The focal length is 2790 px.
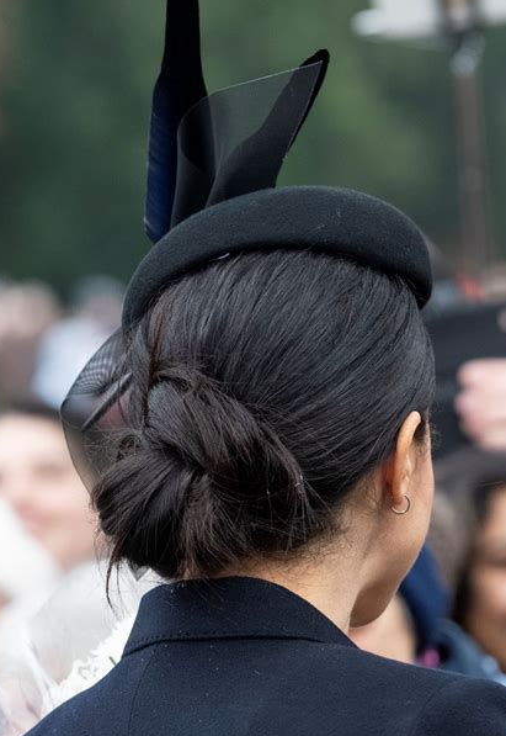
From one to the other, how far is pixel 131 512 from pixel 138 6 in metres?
39.9

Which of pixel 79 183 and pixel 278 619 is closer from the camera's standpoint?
pixel 278 619

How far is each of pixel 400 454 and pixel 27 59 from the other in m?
39.7

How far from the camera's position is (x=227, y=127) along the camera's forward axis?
105 inches

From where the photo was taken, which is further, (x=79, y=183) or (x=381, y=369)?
(x=79, y=183)

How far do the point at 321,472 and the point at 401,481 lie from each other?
0.12 meters

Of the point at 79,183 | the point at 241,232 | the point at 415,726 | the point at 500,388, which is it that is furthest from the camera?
the point at 79,183

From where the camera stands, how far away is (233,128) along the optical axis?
267 cm

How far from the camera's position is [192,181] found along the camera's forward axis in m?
2.70

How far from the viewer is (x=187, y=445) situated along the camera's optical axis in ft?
7.18

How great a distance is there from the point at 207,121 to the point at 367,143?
41.8 metres

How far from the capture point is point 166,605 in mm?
2300

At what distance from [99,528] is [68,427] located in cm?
52

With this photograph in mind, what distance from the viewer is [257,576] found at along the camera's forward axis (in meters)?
2.25

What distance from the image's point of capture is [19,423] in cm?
697

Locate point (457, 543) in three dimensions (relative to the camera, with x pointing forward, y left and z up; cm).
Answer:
(574, -42, -36)

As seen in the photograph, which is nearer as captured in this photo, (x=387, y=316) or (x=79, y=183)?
(x=387, y=316)

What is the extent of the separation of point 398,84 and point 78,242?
945cm

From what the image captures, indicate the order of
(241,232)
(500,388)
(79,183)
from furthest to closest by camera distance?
(79,183) > (500,388) > (241,232)

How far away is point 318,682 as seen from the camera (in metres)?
2.07

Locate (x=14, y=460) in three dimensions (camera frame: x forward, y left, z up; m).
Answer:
(6.78, 0.58, -0.22)

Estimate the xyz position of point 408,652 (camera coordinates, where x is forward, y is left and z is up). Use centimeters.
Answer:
(524, -29, -53)

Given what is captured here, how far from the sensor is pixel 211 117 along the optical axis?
8.84 feet
